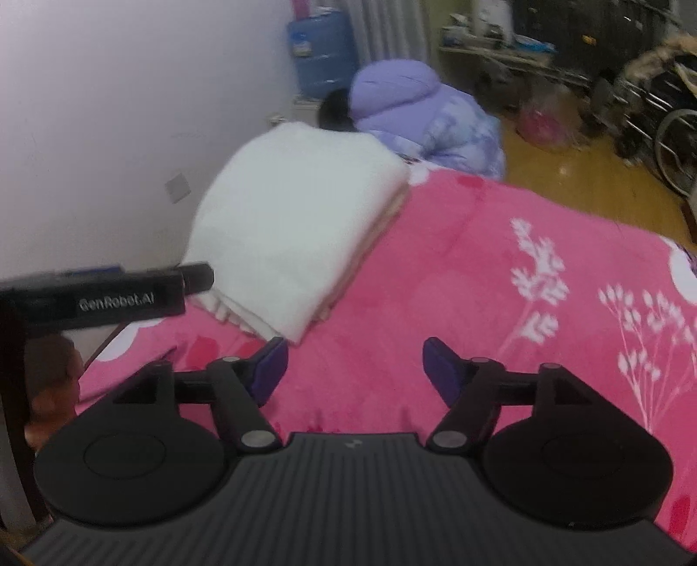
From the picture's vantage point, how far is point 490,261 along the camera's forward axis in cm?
38.5

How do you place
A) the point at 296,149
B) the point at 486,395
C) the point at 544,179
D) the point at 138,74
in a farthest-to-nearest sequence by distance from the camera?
the point at 544,179 > the point at 138,74 > the point at 296,149 > the point at 486,395

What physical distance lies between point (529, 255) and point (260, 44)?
1359 mm

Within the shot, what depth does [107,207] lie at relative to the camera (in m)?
0.85

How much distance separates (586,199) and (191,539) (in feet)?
5.65

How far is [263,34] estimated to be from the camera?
1.05 meters

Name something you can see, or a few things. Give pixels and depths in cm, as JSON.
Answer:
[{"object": "blanket", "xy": [458, 269], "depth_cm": 38.6}]

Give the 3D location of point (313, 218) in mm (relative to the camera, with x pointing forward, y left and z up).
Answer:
(355, 46, 73)

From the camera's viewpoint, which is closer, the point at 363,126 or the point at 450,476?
the point at 450,476

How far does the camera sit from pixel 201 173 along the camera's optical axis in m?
1.14

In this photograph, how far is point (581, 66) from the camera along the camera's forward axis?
1.75 metres

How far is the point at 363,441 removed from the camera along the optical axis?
61 millimetres

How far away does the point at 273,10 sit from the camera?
1015 mm

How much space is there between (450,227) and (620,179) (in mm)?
1726

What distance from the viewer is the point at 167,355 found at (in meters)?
0.34

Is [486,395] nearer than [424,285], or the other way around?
[486,395]

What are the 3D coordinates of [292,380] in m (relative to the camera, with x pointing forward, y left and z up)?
(0.322, 0.065, -0.099)

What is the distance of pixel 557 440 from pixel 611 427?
0.02 m
